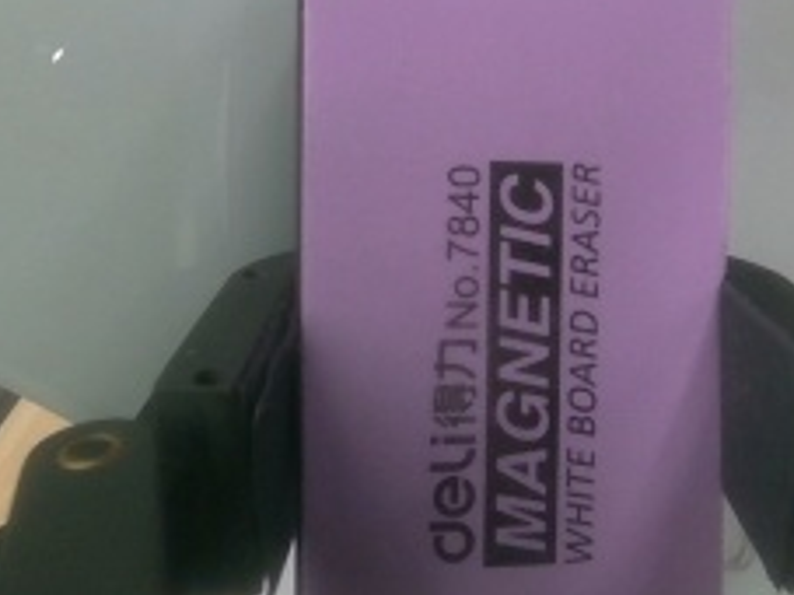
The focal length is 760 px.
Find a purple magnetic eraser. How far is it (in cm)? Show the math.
Pixel: (515, 8)
Edge pixels: (301, 280), (713, 287)
Size in the image = √((713 − 301)² + (287 − 280)²) = 412 px
Physical size ≈ 4.6 cm
Depth = focal length × physical size / size in the image = 760 × 4.6 / 412 = 8.5 cm
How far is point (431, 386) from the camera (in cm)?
8.1
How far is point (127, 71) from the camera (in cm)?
9.8
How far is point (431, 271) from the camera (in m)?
0.081
